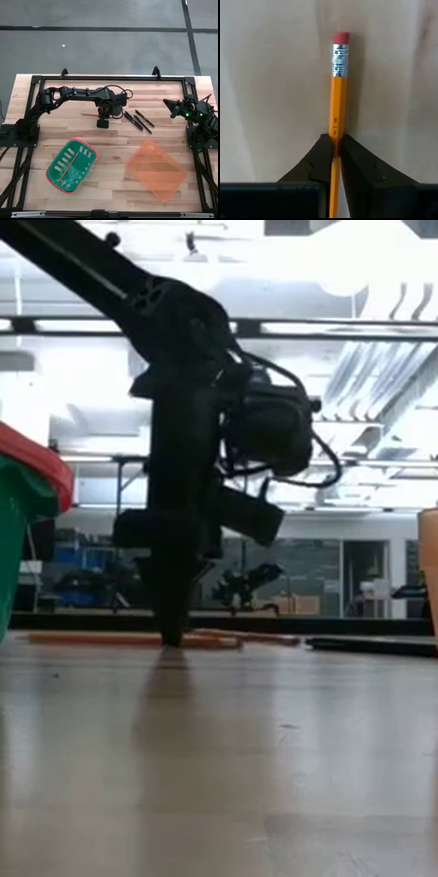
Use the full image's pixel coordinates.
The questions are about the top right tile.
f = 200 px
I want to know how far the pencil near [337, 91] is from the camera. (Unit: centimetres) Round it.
Approximately 9 centimetres.

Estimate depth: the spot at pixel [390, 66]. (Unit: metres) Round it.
The spot at pixel [390, 66] sits about 0.10 metres away.

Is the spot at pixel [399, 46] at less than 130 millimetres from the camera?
yes

